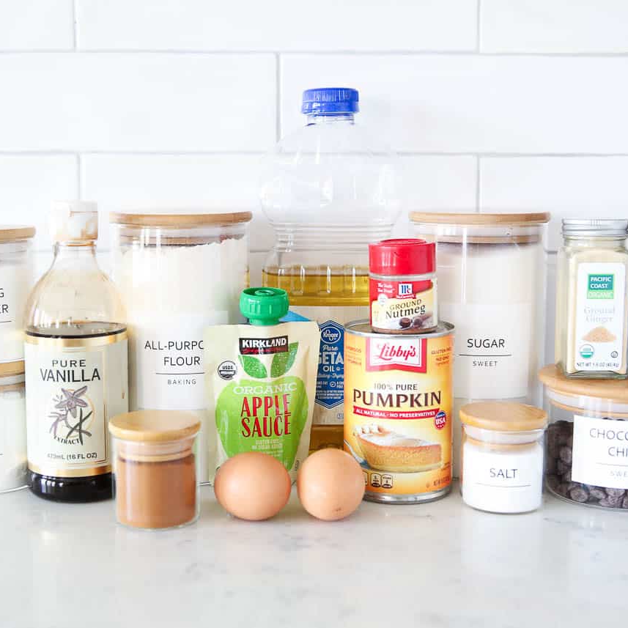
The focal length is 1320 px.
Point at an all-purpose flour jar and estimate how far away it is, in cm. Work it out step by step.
Location: (178, 302)
Edge pixels: (186, 215), (199, 475)
Span in the image = √((199 − 186)² + (475 − 215)²) = 260 px
Actual span ≈ 17.9 cm
Distance = focal length × actual span / span in the image = 1320 × 17.9 / 260 = 90.9 cm
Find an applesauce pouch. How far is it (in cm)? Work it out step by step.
Location: (261, 382)
Edge pixels: (256, 449), (267, 288)
Span in the image = √((267 − 256)² + (449 − 288)²) = 161 px
Actual span ≈ 11.1 cm
Distance = focal length × actual span / span in the image = 1320 × 11.1 / 161 = 91.0 cm
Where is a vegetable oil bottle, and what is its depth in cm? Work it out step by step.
Location: (328, 232)
Edge pixels: (323, 446), (331, 87)
Span in the image = √((331 − 323)² + (446 − 87)²) = 359 px
Actual span ≈ 27.4 cm
Distance = focal length × actual span / span in the image = 1320 × 27.4 / 359 = 100.7 cm
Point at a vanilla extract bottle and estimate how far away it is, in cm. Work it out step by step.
Location: (74, 365)
Edge pixels: (72, 500), (77, 201)
Span in the image = √((77 − 72)² + (500 − 201)²) = 299 px
Actual span ≈ 20.1 cm
Distance = focal length × actual span / span in the image = 1320 × 20.1 / 299 = 88.7 cm
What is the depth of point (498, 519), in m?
0.868
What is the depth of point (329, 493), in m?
0.847
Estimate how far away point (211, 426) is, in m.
0.914
